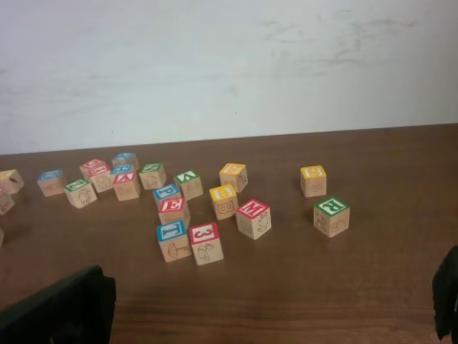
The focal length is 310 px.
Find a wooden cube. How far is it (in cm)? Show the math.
Pixel: (205, 242)
Opposite edges: (202, 226), (209, 262)
Size in pixels = sqrt((209 - 202)**2 + (262 - 226)**2) = 37 px
Actual size ~ 4.0 cm
Depth = focal length * actual size / size in pixels = 310 * 4.0 / 37 = 33.5 cm
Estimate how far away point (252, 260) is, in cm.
33.4
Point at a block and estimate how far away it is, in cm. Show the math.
Pixel: (332, 209)
Opposite edges: (329, 236), (333, 197)
Size in pixels = sqrt((333 - 329)**2 + (236 - 197)**2) = 39 px
Actual size ~ 4.5 cm
Depth = focal length * actual size / size in pixels = 310 * 4.5 / 39 = 35.8 cm
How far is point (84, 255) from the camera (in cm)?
36.7
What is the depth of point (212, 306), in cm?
28.8
